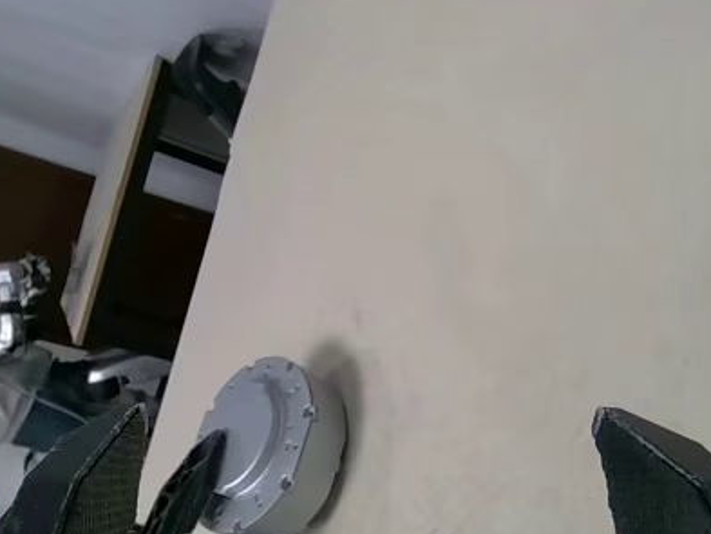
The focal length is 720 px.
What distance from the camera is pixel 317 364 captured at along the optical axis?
1.285ft

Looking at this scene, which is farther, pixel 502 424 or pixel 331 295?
pixel 331 295

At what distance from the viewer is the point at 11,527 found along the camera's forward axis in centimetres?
6.8

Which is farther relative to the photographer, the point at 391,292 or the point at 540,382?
the point at 391,292

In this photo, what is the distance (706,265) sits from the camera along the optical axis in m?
0.20

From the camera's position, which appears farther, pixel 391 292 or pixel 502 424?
pixel 391 292

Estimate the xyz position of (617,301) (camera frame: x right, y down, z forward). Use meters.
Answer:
(0.078, 0.011, 0.222)

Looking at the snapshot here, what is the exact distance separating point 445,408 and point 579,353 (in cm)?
6.8

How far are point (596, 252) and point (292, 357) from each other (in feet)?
0.75

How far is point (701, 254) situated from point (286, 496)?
192 mm

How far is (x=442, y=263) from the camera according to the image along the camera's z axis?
0.31m

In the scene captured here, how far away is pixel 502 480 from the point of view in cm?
24.0

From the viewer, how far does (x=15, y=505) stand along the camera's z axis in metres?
0.07

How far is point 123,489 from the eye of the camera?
89 millimetres

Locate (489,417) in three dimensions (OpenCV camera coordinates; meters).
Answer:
(0.047, 0.054, 0.255)

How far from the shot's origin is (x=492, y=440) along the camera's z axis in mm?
250

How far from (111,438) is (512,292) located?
0.655ft

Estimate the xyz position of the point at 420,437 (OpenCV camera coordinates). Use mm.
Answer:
(26, 69, 288)

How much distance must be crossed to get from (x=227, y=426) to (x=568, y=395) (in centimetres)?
18.3

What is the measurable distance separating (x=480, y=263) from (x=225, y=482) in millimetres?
154

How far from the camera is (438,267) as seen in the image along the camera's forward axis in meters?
0.32
